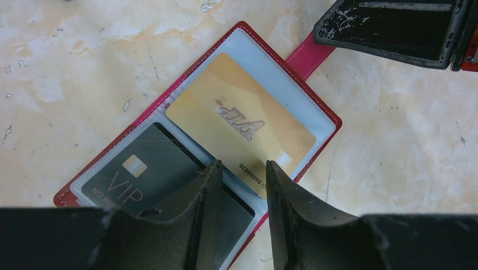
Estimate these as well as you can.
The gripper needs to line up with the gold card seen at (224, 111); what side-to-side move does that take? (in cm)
left: 1.2
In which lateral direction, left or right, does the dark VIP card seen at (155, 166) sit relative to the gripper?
left
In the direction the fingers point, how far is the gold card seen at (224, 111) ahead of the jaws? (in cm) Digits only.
3.2
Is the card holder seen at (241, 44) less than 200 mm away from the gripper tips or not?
Yes
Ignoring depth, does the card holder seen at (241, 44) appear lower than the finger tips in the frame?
No
